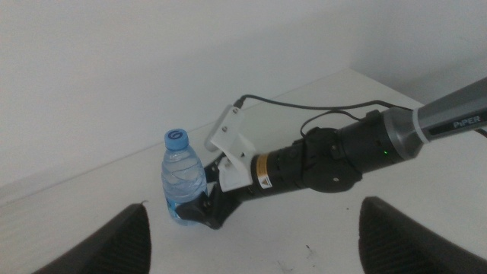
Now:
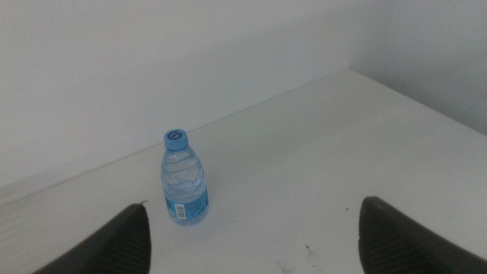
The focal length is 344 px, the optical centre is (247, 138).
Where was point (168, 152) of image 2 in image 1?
[169, 152]
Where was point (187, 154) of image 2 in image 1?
[187, 153]
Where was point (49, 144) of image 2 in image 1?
[49, 144]
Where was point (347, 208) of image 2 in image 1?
[347, 209]
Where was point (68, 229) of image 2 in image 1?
[68, 228]
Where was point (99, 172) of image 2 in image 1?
[99, 171]
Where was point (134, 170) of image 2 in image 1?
[134, 170]
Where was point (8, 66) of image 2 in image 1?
[9, 65]
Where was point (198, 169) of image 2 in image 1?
[199, 169]
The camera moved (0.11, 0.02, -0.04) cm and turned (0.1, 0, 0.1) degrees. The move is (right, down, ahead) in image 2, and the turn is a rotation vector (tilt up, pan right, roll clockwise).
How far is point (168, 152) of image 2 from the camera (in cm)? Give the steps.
In image 1: (169, 152)
Lens distortion: small
With the camera's turn undone = (169, 152) rotated by (-0.1, 0, -0.1) degrees = (169, 153)
Parallax in x = 169 − 168 = 1 px, too small to triangulate
Estimated depth ≈ 46.9 cm
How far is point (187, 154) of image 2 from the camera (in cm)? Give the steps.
In image 1: (187, 153)
Lens distortion: small
With the camera's turn undone = (187, 153) rotated by (-0.1, 0, -0.1) degrees = (187, 154)
Parallax in x = 187 − 187 = 0 px, too small to triangulate
Estimated depth ≈ 47.9 cm
